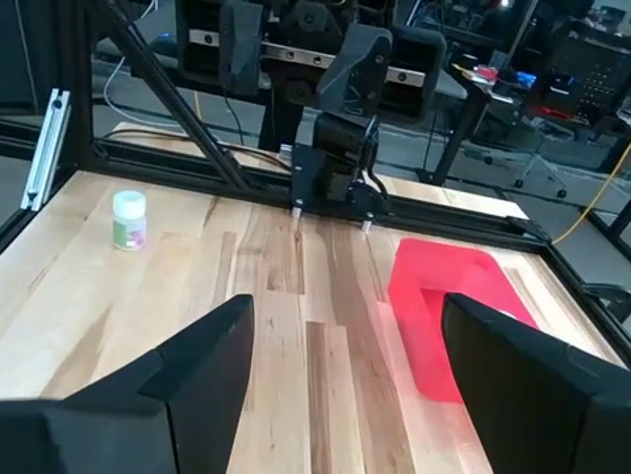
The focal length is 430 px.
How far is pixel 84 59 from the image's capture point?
0.507 metres

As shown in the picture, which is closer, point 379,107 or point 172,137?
point 379,107

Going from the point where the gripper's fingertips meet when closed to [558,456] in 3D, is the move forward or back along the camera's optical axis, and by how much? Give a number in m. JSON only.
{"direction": "back", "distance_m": 0.045}

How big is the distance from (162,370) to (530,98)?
244.9 centimetres

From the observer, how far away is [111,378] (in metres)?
0.064

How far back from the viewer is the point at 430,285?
0.549 meters

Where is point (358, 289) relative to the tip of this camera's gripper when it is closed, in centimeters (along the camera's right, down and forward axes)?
(4.1, 4.4, 40.7)

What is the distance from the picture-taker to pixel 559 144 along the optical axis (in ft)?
11.489

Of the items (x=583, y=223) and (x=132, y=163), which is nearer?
(x=132, y=163)

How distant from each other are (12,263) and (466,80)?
2.510m

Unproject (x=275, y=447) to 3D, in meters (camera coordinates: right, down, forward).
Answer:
(-0.031, 0.164, 0.332)

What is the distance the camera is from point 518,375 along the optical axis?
0.073 metres

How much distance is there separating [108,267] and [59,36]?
0.904ft

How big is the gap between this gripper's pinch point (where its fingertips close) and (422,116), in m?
0.243

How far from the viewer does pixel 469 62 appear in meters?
2.652

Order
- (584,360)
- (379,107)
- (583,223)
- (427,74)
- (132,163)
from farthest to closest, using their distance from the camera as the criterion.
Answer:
1. (583,223)
2. (132,163)
3. (379,107)
4. (427,74)
5. (584,360)

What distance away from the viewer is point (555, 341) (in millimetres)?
77

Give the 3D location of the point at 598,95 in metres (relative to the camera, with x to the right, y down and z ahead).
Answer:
(1.401, -0.699, 2.098)

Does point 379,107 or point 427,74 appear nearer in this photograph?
point 427,74

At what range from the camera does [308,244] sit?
569 mm

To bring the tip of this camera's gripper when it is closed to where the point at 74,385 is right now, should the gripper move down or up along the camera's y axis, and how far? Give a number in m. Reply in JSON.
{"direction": "down", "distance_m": 0.097}

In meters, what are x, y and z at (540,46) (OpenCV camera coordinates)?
(1.102, -0.929, 2.076)

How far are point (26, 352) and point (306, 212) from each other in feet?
1.261

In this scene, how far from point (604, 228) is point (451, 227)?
9.915 ft

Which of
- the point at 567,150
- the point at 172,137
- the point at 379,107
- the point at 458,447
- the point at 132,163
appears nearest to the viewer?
the point at 379,107

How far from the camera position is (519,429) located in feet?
0.240

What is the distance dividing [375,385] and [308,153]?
1.431 feet
